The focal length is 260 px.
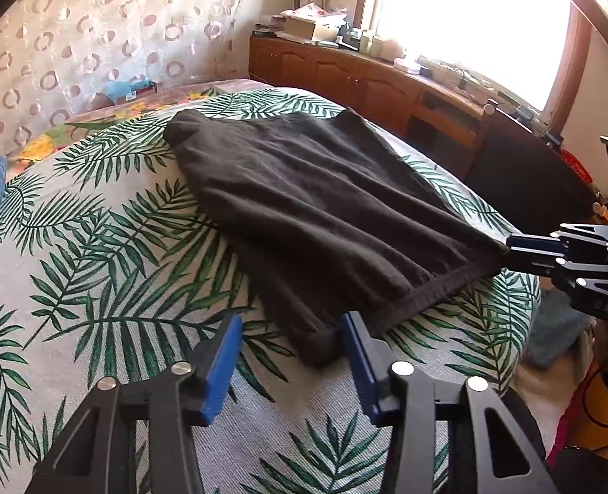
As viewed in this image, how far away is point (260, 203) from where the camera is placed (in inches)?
6.41

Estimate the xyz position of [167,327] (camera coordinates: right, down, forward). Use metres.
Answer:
(-0.071, 0.042, 0.118)

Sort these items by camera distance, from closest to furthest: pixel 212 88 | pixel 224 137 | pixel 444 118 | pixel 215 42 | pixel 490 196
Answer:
pixel 224 137 < pixel 490 196 < pixel 444 118 < pixel 212 88 < pixel 215 42

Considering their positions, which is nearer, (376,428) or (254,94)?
(376,428)

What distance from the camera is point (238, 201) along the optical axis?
15.9cm

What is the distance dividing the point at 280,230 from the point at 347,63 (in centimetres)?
150.9

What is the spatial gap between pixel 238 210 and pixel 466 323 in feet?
0.544

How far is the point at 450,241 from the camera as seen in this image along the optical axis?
0.170 meters

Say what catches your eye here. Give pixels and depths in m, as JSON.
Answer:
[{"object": "wooden cabinet", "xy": [383, 83], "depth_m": 1.133}, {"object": "bed", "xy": [99, 275], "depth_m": 0.127}]

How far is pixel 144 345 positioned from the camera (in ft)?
0.358

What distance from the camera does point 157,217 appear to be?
16.5 cm

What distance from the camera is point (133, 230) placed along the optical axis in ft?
0.507

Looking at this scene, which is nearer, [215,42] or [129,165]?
[129,165]

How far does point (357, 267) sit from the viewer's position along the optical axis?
141mm

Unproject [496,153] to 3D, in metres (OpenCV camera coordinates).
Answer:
(0.560, -0.273, 0.575)

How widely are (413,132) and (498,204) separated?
26.72 inches

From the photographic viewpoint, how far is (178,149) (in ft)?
0.649
